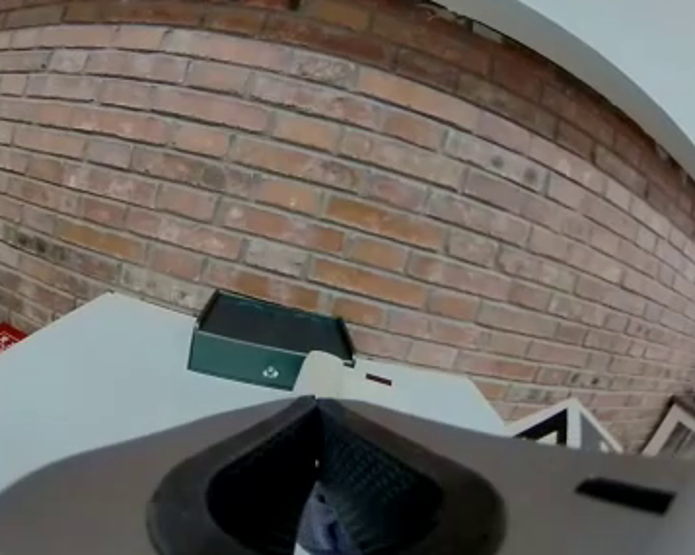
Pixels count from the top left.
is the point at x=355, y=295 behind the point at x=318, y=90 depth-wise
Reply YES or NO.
YES
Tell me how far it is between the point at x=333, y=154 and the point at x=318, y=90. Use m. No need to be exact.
About 0.12 meters
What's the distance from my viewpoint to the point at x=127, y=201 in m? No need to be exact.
About 0.46 meters
